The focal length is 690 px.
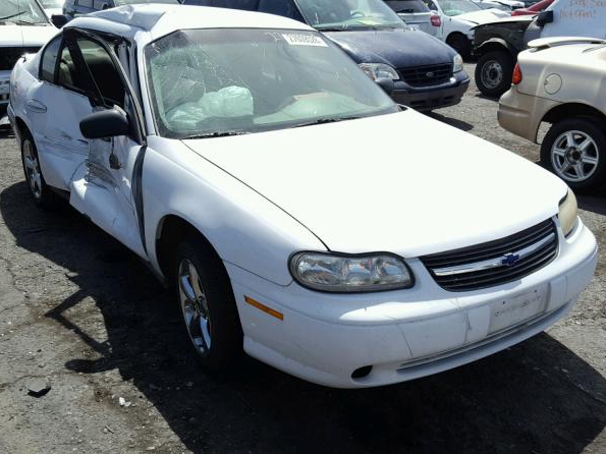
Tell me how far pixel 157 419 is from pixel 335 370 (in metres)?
0.93

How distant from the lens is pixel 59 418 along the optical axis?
312 centimetres

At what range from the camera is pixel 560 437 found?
2.99 metres

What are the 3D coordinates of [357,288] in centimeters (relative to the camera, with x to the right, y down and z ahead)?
(21, 24, 269)

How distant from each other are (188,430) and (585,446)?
1.70 metres

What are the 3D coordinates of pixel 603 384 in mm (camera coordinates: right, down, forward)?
(1467, 768, 3394)

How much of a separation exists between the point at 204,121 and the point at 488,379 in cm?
197

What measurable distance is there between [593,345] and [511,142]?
4.84m

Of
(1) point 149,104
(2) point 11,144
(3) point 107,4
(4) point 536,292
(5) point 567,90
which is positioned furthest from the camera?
(3) point 107,4

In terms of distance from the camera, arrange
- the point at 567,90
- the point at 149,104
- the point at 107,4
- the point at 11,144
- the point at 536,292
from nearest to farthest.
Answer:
the point at 536,292
the point at 149,104
the point at 567,90
the point at 11,144
the point at 107,4

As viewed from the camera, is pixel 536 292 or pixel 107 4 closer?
pixel 536 292

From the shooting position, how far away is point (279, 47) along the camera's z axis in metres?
4.25

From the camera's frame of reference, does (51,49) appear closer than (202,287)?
No

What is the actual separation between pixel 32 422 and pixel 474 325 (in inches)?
77.8

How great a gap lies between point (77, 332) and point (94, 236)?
4.96 feet

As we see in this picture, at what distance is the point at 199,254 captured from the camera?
3.13 meters

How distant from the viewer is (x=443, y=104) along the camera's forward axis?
28.5 ft

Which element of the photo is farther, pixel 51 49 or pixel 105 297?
pixel 51 49

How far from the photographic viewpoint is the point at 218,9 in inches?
178

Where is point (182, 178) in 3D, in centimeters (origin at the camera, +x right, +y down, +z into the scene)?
(-57, -23, 328)

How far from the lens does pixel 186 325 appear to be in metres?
3.52

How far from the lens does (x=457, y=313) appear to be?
2.70 metres

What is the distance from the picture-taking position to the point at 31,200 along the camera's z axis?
6.06 m
